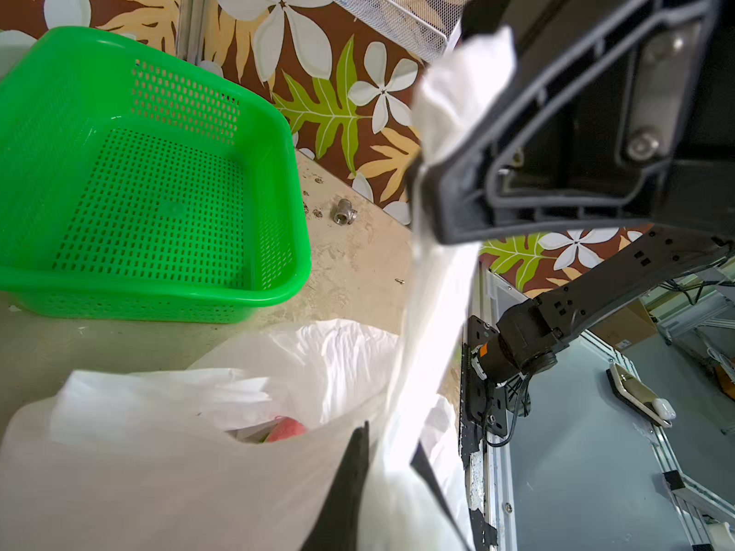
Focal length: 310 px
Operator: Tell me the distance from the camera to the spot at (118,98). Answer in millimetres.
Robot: Its depth is about 438 millimeters.
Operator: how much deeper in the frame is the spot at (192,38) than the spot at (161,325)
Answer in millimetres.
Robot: Just about 312 millimeters.
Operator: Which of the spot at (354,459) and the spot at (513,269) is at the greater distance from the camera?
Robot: Probably the spot at (513,269).
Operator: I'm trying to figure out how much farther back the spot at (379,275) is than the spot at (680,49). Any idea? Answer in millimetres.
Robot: I'd say 474 millimeters.
